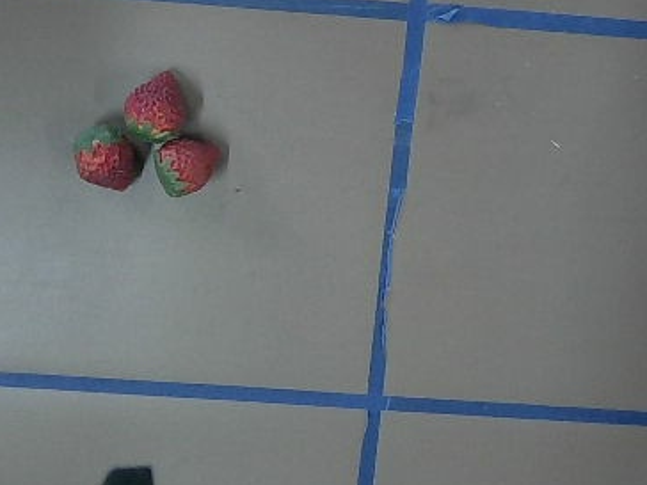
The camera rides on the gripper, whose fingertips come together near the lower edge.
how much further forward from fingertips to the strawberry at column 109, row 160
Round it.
~0.29 metres
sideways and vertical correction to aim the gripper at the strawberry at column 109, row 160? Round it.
Left by 0.14 metres, up by 0.04 metres
